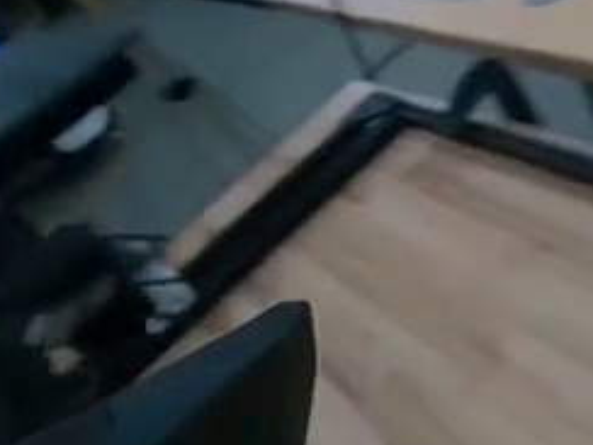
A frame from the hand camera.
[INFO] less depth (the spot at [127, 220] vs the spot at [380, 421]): The spot at [380, 421]
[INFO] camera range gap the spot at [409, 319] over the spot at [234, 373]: 53.4 centimetres
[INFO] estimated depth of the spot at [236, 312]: 77.5 centimetres
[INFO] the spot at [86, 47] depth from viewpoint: 129.8 centimetres
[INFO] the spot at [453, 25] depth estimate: 87.5 centimetres
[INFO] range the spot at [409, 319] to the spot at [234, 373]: 54.5 centimetres
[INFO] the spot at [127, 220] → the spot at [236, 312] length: 253.3 centimetres
